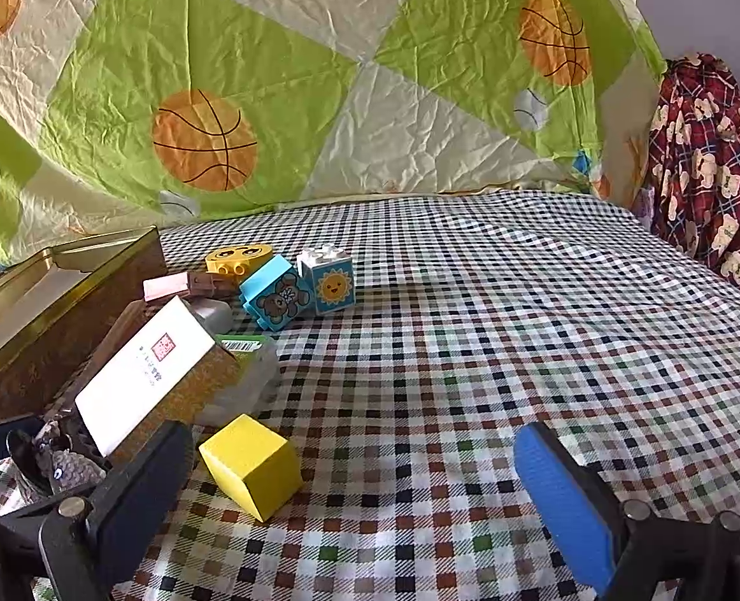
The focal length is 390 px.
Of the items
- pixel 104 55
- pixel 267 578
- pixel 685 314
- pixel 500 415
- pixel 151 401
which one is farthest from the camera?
pixel 104 55

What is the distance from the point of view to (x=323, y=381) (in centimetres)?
21.1

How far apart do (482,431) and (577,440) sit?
0.04 metres

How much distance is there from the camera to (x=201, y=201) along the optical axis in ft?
1.77

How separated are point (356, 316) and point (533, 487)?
195 mm

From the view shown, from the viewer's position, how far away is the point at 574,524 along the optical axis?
2.72 inches

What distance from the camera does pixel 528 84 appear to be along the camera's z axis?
49.6 centimetres

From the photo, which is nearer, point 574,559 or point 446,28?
point 574,559

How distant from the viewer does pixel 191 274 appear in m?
0.25

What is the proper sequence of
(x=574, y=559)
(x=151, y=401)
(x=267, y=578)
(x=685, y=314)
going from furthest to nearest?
1. (x=685, y=314)
2. (x=151, y=401)
3. (x=267, y=578)
4. (x=574, y=559)

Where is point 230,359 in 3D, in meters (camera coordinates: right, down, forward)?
(-0.060, 0.025, 0.159)

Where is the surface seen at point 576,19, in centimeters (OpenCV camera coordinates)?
(33.7, -45.2, 44.2)

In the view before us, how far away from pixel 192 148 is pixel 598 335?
0.54 metres

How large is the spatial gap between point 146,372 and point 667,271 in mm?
434

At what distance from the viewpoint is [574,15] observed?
0.44 metres

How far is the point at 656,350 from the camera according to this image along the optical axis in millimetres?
203

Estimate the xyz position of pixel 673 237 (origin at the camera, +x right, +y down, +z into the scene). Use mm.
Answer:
(518, -110, 513)

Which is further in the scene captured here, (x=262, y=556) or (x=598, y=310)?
(x=598, y=310)

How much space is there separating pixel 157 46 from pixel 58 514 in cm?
59.1

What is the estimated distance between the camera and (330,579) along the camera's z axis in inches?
4.31

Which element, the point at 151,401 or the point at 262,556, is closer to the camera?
the point at 262,556

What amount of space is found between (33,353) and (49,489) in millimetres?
128

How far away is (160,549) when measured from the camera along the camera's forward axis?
11.4cm
